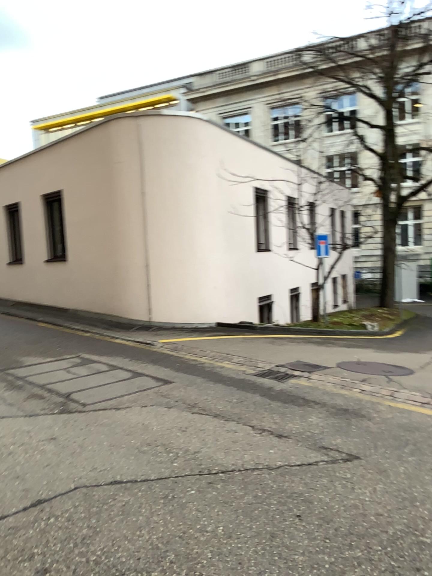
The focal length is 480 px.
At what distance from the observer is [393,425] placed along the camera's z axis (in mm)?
4250

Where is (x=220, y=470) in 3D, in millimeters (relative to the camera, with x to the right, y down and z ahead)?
(39, 1346, 3400)

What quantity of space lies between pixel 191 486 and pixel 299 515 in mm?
749

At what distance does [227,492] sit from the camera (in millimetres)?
3072

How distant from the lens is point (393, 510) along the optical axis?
283 centimetres

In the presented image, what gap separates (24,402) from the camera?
499 cm

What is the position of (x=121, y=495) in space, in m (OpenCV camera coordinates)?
(-0.60, 1.36, 3.04)

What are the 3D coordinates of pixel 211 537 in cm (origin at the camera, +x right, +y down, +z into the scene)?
(-2, 140, 260)

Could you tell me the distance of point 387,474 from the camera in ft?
10.7

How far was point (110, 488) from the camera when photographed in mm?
3129

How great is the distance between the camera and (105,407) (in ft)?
16.0

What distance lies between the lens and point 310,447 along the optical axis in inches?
149

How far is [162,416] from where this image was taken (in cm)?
455

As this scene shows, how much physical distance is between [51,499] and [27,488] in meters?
0.26
